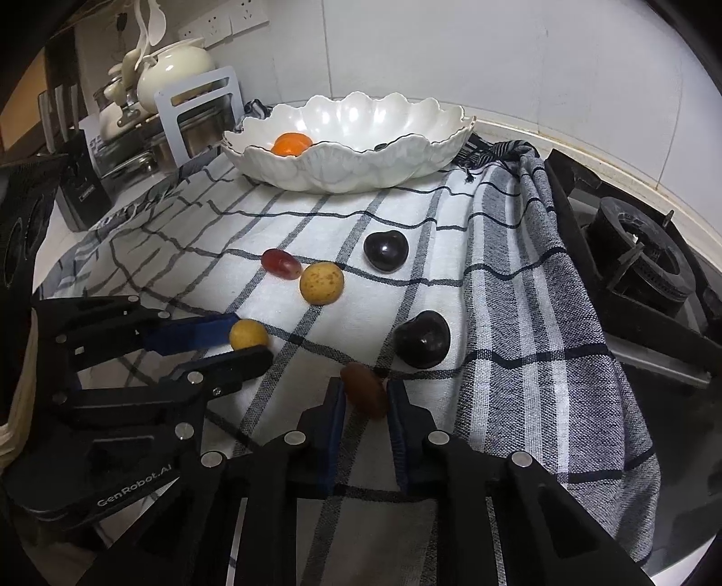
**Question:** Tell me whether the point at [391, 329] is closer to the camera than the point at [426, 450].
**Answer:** No.

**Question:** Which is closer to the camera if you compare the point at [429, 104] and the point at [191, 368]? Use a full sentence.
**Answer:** Of the point at [429, 104] and the point at [191, 368], the shallower in depth is the point at [191, 368].

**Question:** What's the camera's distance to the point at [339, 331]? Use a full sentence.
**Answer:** The range from the camera to the point at [339, 331] is 154 mm.

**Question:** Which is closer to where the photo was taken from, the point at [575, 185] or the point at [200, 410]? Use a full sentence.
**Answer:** Of the point at [575, 185] and the point at [200, 410], the camera is closer to the point at [200, 410].

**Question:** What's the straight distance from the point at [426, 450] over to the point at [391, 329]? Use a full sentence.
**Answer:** The segment joining the point at [426, 450] and the point at [391, 329] has a length of 87 mm.

